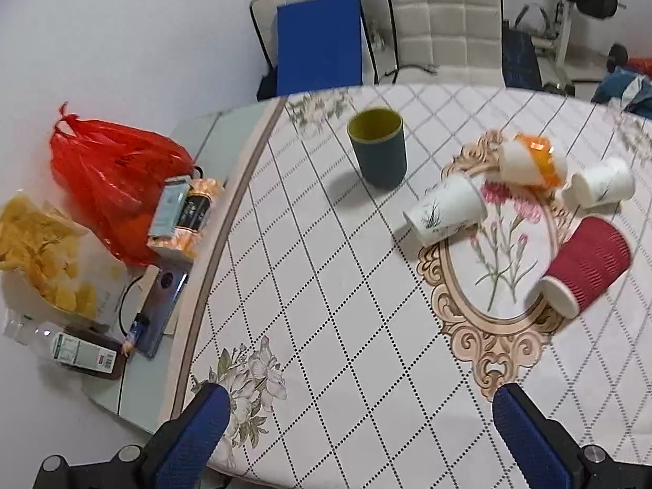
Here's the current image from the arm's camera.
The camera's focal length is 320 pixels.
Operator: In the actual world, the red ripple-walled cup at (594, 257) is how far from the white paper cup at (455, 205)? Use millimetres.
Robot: 179 mm.
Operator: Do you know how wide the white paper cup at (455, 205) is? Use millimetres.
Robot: 59 mm.
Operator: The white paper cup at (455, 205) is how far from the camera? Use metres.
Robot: 0.361 m.
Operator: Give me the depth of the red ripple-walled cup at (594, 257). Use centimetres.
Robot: 29.1 cm.
